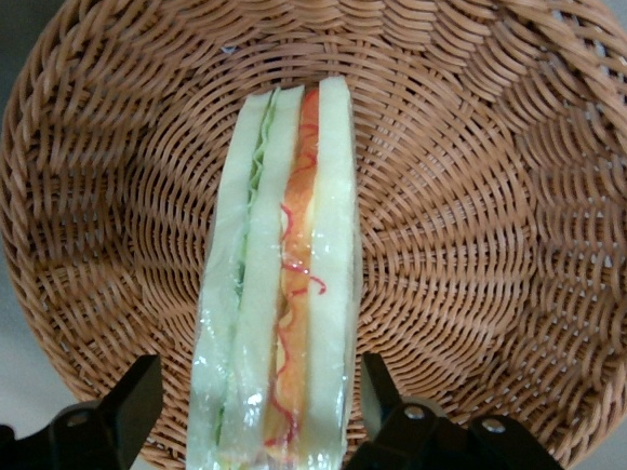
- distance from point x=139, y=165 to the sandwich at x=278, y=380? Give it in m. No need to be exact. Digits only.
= 0.15
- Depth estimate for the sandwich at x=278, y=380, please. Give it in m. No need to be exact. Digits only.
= 0.13
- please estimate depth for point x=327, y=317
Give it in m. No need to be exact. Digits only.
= 0.13
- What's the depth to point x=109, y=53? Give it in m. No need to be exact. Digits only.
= 0.17
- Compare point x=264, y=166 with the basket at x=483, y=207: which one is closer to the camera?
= point x=264, y=166
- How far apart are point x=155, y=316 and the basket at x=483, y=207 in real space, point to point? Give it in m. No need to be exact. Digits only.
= 0.20
